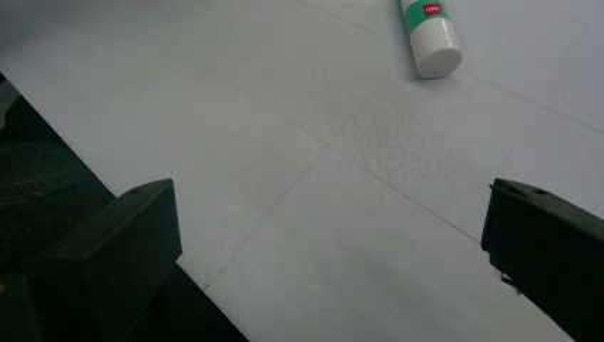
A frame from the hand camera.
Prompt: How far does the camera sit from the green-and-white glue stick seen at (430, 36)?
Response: roughly 0.184 metres

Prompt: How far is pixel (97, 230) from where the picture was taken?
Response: roughly 0.064 metres

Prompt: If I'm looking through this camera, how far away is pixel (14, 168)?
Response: roughly 0.225 metres

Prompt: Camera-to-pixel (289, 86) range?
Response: roughly 0.216 metres

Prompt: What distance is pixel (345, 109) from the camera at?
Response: roughly 0.201 metres

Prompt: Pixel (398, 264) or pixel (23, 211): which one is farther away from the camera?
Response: pixel (23, 211)

